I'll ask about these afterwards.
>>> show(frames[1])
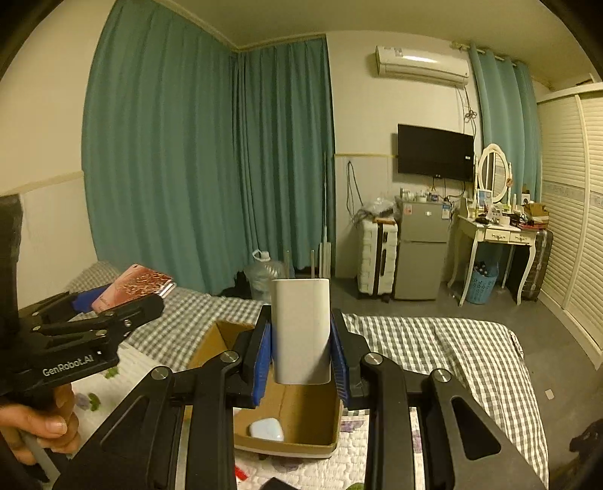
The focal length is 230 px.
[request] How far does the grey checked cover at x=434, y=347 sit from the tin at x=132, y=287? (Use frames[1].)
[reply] roughly 51 cm
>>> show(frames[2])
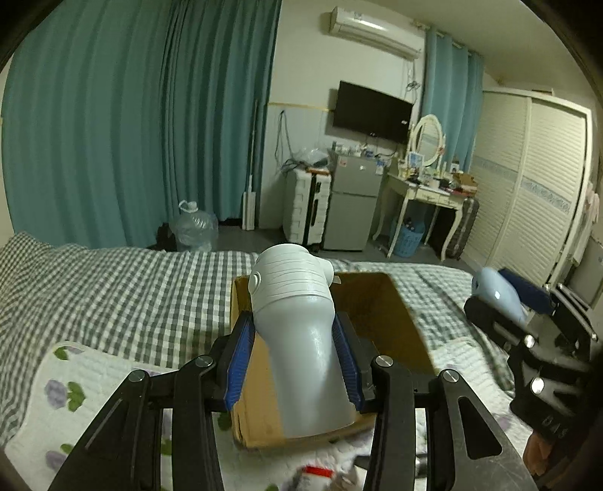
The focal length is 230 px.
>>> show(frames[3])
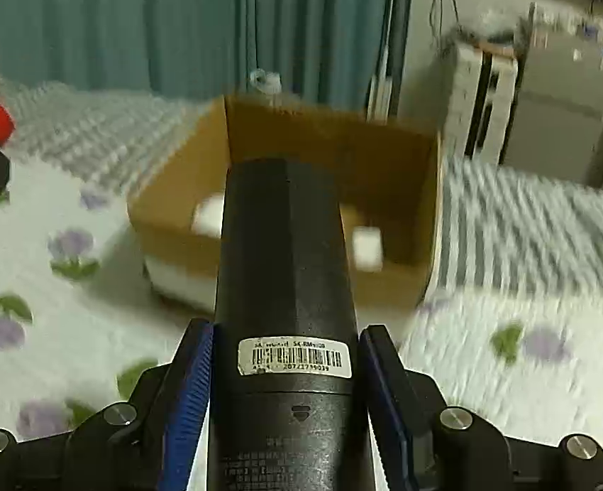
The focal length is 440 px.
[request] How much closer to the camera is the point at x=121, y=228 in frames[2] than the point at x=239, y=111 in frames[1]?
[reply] 69 cm
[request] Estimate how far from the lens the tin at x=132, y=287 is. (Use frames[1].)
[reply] roughly 16 cm
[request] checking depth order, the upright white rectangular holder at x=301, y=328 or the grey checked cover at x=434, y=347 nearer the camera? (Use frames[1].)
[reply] the upright white rectangular holder
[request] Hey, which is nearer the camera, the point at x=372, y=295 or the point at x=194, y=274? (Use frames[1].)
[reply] the point at x=194, y=274
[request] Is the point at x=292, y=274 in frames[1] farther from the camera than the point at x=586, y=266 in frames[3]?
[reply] yep
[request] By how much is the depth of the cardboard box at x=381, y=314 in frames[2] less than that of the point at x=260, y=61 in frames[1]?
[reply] 139 cm
